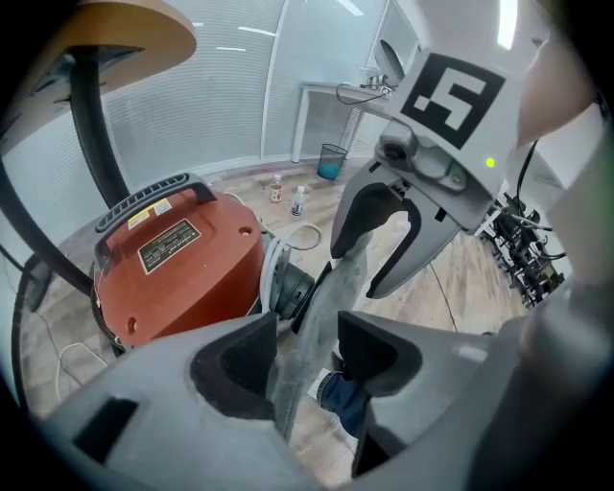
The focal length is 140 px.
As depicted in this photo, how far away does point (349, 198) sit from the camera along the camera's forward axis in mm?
144

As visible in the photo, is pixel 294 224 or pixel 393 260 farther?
pixel 294 224

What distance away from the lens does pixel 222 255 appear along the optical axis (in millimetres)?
107

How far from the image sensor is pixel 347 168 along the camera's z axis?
5.243ft

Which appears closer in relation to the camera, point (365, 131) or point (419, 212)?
point (419, 212)

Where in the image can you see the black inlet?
(291, 287)

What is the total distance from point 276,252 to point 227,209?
0.07m

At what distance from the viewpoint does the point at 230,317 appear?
0.11 m

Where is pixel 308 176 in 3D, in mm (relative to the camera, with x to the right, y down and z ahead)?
(17, -572, 1211)

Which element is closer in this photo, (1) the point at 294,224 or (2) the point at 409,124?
(2) the point at 409,124

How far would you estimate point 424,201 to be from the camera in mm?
87

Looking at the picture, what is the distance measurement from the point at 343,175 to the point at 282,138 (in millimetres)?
709

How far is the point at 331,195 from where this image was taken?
1083 mm

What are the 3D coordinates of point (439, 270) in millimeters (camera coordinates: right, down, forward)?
(961, 211, 813)

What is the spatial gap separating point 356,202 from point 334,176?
49.91 inches

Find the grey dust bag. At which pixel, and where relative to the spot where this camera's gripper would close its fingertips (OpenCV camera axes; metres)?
[326,308], offset (0.013, 0.015, 0.030)

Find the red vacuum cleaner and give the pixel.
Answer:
(182,265)

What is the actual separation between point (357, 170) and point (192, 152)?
1.70 metres

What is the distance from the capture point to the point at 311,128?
4.094 feet

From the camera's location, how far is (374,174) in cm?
12.4
